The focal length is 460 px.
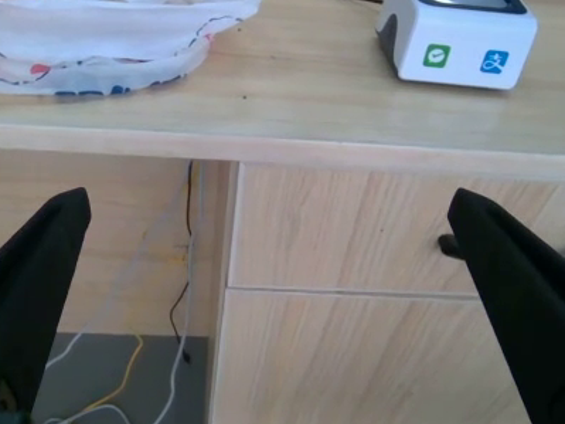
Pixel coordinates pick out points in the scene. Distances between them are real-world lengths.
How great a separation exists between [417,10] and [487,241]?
28.3 centimetres

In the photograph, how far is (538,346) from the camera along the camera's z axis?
0.316 ft

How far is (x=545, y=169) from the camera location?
324mm

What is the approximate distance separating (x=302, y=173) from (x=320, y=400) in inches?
12.45

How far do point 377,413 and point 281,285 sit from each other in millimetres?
254

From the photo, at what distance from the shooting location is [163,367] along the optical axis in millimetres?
1110

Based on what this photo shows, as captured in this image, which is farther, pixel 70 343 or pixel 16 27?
pixel 70 343

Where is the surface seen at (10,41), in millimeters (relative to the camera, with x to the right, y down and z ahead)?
(-170, -106, 272)

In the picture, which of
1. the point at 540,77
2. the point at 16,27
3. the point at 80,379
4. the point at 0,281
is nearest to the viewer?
the point at 0,281

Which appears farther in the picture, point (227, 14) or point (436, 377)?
point (436, 377)

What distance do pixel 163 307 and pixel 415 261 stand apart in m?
0.821

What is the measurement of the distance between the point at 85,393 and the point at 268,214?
950mm

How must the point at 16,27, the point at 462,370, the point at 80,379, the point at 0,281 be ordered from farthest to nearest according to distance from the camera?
the point at 80,379, the point at 462,370, the point at 16,27, the point at 0,281

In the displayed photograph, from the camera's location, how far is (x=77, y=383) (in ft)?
3.465

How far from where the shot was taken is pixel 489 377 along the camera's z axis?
0.508 metres

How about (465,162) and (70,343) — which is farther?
(70,343)

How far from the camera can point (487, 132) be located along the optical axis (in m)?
0.332

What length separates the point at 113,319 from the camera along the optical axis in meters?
1.119

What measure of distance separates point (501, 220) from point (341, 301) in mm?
302

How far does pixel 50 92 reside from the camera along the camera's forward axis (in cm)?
28.4

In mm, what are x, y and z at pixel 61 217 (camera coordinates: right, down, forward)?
(-54, 1, 107)

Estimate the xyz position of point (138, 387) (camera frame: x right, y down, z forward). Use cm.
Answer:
(-35.0, 42.5, 107.0)

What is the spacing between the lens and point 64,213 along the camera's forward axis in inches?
4.27
